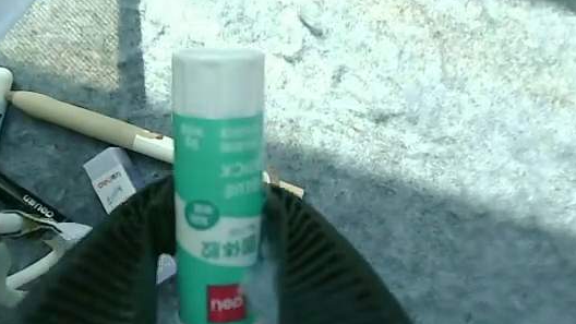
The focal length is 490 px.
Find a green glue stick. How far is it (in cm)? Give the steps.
Location: (216, 121)
Opposite edges: (175, 205), (262, 205)
Span in the image = 262 - 175 = 87 px
Real span: about 2.0 cm
Depth = focal length * real span / span in the image = 490 * 2.0 / 87 = 11.3 cm
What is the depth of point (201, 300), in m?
0.114
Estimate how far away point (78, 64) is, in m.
0.237
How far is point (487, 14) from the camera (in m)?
0.218
